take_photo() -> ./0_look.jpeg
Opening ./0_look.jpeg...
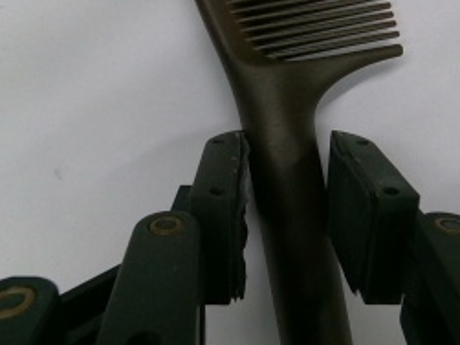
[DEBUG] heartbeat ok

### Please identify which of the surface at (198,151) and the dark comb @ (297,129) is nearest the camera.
The dark comb @ (297,129), by the look of it.

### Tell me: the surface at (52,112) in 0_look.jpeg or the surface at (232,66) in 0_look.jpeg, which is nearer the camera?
Closer: the surface at (232,66) in 0_look.jpeg

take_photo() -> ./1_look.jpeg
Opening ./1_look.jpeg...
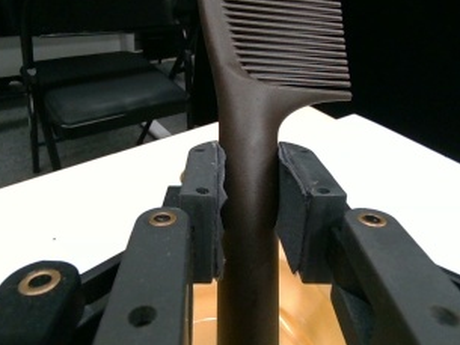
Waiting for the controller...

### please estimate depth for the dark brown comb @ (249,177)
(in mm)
Estimated at 101 mm.

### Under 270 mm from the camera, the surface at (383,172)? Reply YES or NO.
NO

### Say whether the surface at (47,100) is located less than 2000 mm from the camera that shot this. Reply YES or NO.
YES

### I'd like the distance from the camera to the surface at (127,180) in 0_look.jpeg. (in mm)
Its depth is about 117 mm.

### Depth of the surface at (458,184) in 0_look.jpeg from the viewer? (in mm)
Around 104 mm.

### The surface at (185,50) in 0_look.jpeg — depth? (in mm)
It's 111 mm away.

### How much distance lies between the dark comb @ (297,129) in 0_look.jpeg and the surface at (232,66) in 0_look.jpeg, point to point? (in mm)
I'd say 22 mm.

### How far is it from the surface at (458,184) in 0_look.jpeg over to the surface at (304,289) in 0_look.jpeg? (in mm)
Roughly 52 mm in a straight line.

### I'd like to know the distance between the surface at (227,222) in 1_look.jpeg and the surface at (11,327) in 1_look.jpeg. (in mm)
61 mm

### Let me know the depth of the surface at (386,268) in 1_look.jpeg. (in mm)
Somewhere near 59 mm.

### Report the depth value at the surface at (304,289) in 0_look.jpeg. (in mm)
The depth is 93 mm.

